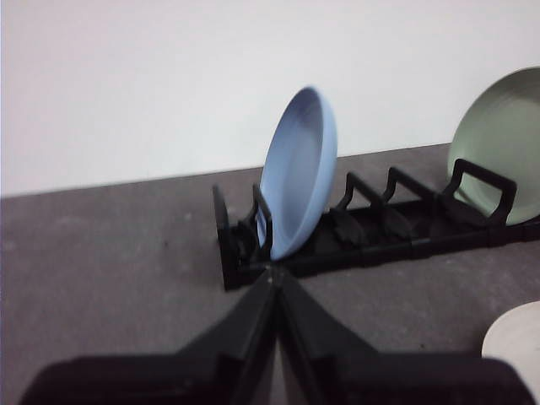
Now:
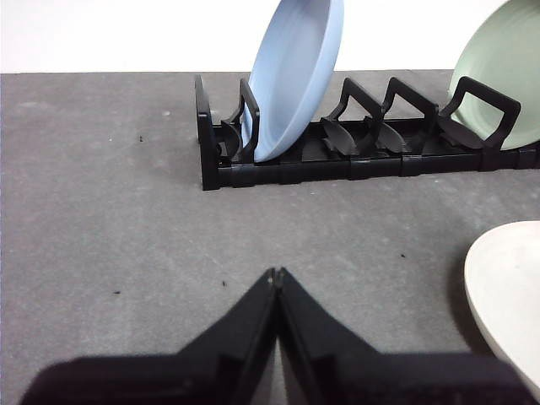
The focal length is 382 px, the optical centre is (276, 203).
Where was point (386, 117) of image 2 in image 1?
[391, 202]
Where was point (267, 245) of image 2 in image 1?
hidden
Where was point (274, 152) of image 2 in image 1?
[288, 250]
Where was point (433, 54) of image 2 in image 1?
[430, 133]
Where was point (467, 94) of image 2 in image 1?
[464, 174]
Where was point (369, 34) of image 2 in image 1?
[367, 123]
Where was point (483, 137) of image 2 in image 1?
[487, 215]
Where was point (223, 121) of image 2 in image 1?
[239, 222]
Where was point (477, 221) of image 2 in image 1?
[492, 302]
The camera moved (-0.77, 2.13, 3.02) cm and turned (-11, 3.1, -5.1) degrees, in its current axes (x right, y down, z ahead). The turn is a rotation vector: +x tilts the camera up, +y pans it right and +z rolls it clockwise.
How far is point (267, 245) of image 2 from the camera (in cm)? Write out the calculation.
Same point in image 1: hidden, so can't triangulate
Depth ≈ 31.3 cm
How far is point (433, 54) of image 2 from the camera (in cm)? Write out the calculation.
Same point in image 1: (430, 133)
Lens distortion: small
Corrected for the turn = (430, 133) rotated by (11, -3.1, 5.1) degrees = (423, 70)
Disparity in y = 70 - 54 = 16 px
Pixels from centre = 70 - 203 = -133 px
Depth = (focal length · move down - pixels from centre · move ahead) / disparity = (382 · 2.13 - (-133) · 3.02) / 16 = (813.66 - (-401.66)) / 16 = 1215.32 / 16 = 76.0 cm
